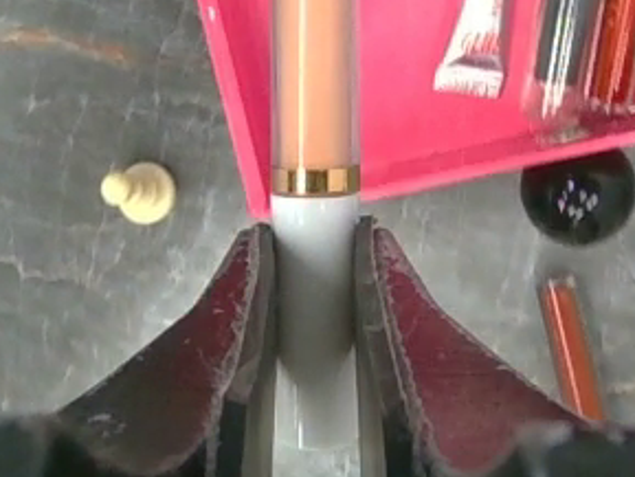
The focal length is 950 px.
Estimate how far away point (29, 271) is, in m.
0.346
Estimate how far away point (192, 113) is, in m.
0.339
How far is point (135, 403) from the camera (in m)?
0.081
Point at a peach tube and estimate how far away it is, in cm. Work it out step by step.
Pixel: (310, 51)
Edge pixels: (273, 101), (357, 101)
Size in pixels = 357 - 273 = 84 px
True size: about 1.3 cm
Depth = focal length * true size / size in pixels = 950 * 1.3 / 84 = 14.7 cm
